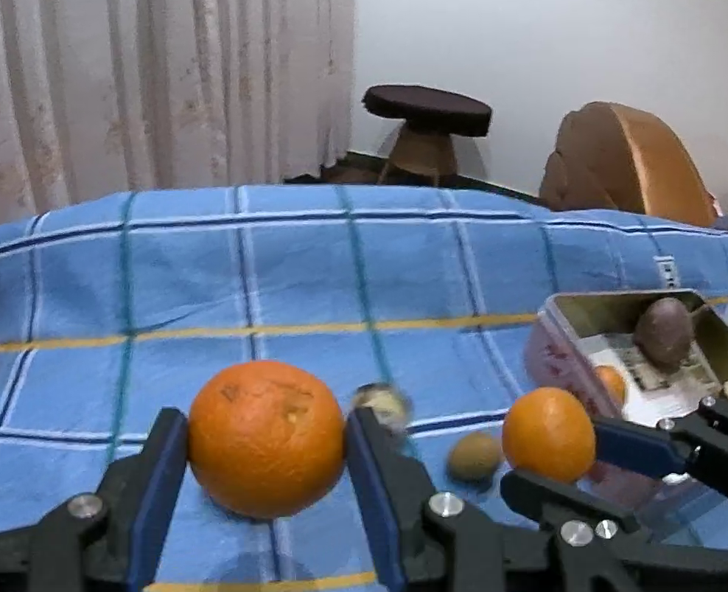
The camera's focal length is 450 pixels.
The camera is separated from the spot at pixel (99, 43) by 79cm.
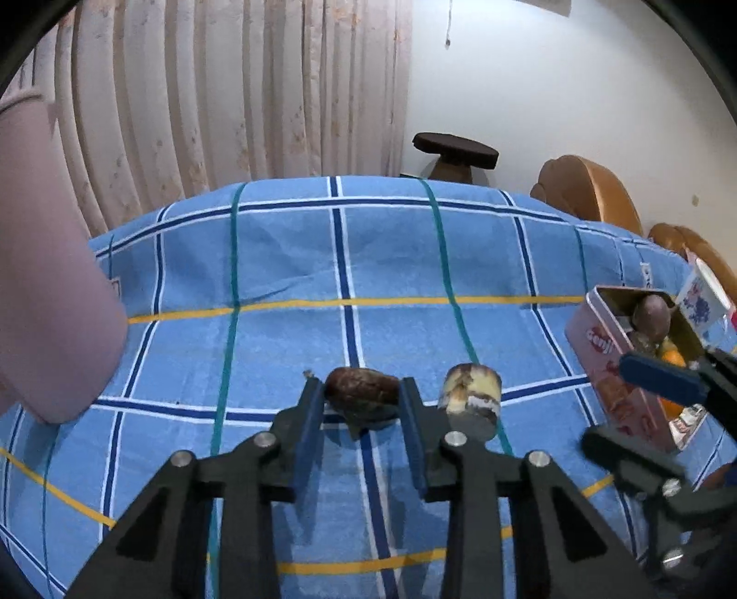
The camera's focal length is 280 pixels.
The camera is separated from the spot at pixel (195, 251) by 19cm.
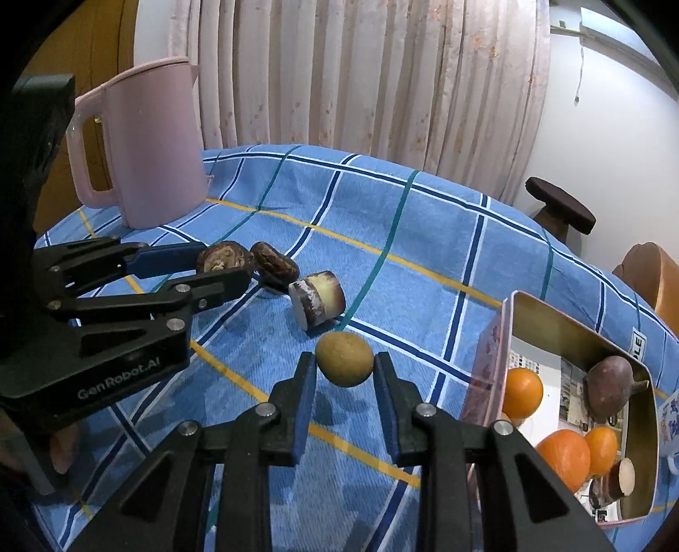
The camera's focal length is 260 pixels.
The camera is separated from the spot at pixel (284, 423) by 7cm.
